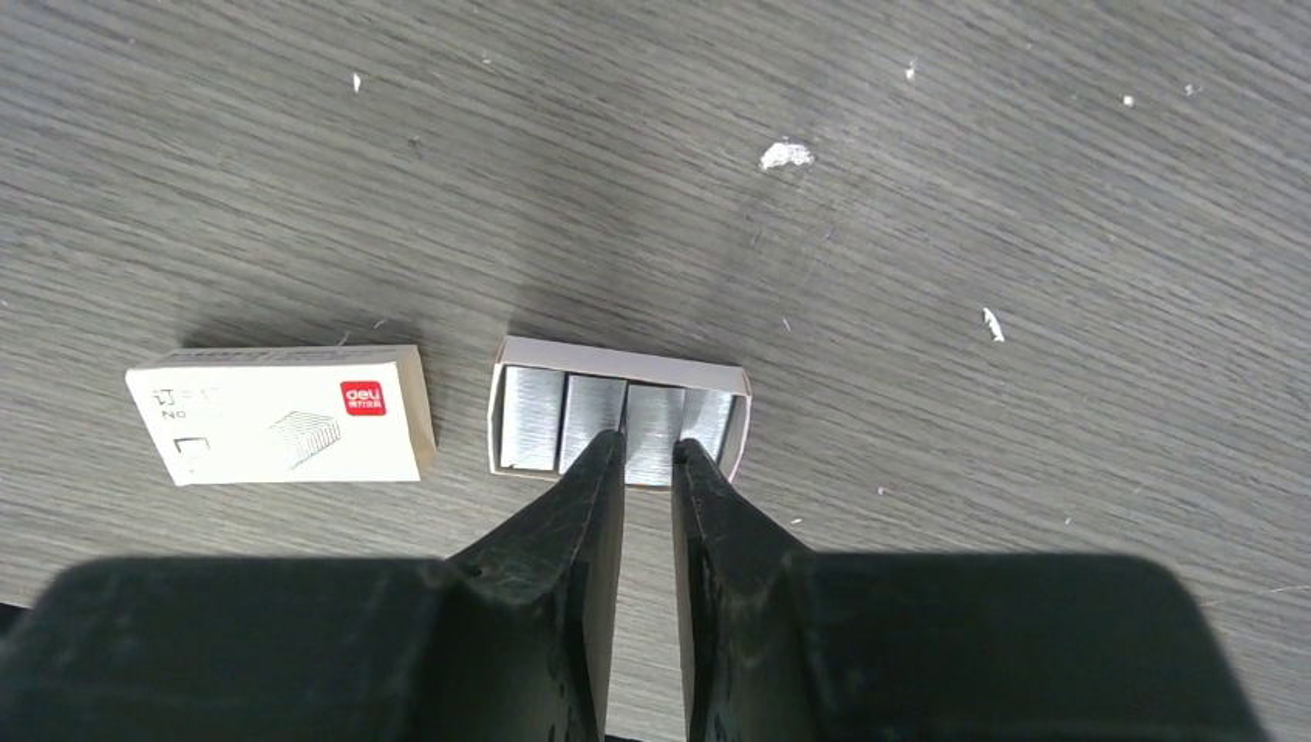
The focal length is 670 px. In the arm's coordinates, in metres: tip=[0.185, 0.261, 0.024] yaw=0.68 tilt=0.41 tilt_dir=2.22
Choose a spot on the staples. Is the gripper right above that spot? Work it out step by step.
Staples: pixel (532, 418)
Going straight down, the gripper lands at: (645, 437)
Gap right in the picture ~ -0.026 m
Gap up in the picture ~ 0.007 m
Picture right, in the arm's axes = (cos(yaw), sin(yaw)) = (cos(0.68), sin(0.68)) = (0.778, 0.629)
Picture up, in the arm's axes = (-sin(yaw), cos(yaw)) = (-0.629, 0.778)
Move = gap right * picture right + gap up * picture up = -0.026 * (0.778, 0.629) + 0.007 * (-0.629, 0.778) = (-0.025, -0.011) m
Target = tip + move = (0.185, 0.261) + (-0.025, -0.011) = (0.160, 0.250) m
Length of the move = sqrt((-0.025)**2 + (-0.011)**2) = 0.027 m
Lined up (within 0.02 m)? 0.027 >= 0.02, so no
